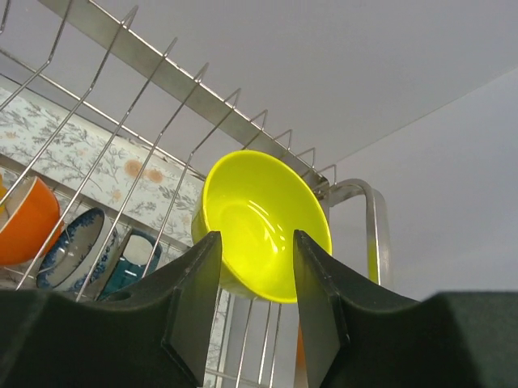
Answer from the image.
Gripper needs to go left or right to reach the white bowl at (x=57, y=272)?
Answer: left
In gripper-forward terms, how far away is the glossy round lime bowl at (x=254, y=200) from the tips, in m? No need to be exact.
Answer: 0.09
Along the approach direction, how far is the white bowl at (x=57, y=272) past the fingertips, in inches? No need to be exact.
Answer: 4
